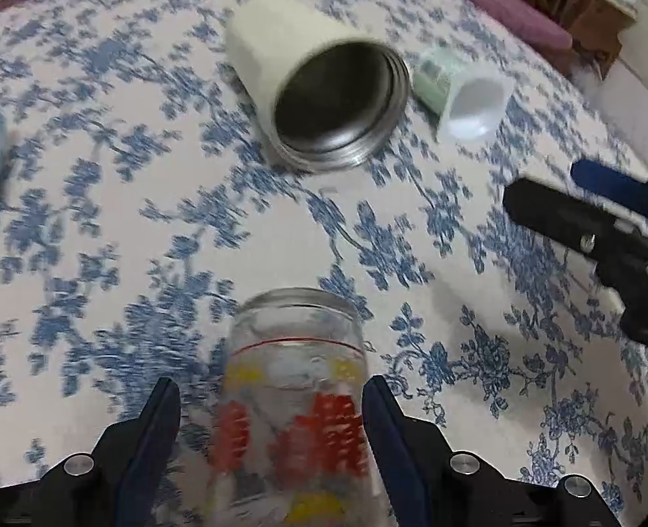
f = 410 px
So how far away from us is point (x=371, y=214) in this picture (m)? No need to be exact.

0.24

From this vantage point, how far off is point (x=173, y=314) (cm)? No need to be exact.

19

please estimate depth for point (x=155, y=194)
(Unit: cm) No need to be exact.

22

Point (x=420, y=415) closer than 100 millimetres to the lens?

no

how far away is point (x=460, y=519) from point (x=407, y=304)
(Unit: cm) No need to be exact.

16

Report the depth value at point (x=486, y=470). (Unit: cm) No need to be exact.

7

